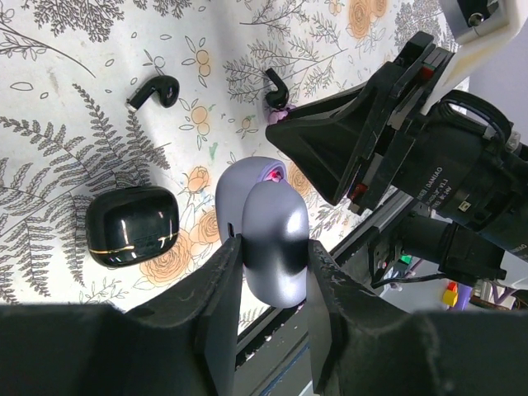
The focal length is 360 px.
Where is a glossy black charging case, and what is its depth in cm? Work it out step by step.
Pixel: (131, 223)
Opposite edges: (87, 231), (178, 222)
Apparent span = √((178 - 87)² + (231 - 222)²) = 91 px
Actual span ≈ 5.0 cm
Distance from the camera = focal length · actual span / apparent span = 360 · 5.0 / 91 = 19.8 cm
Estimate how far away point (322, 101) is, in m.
0.256
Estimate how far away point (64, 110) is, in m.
0.178
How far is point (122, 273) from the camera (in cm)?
22.2
